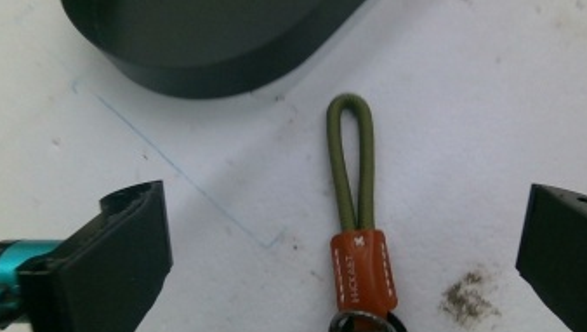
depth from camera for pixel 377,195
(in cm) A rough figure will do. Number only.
17
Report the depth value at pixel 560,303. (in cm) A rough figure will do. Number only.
8
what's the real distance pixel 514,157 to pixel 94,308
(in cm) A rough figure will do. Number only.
18
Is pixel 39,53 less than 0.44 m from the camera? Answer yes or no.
yes
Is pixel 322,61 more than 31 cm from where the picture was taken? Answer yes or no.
no
